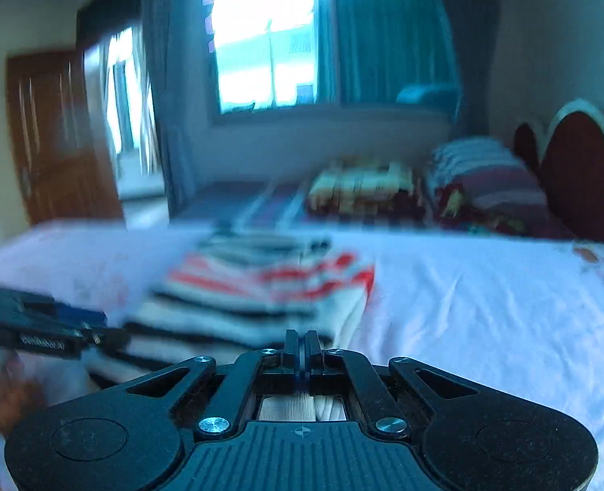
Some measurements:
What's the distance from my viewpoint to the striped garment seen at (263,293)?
~26.9 cm
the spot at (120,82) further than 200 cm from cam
Yep
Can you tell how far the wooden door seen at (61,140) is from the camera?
~170.0 cm
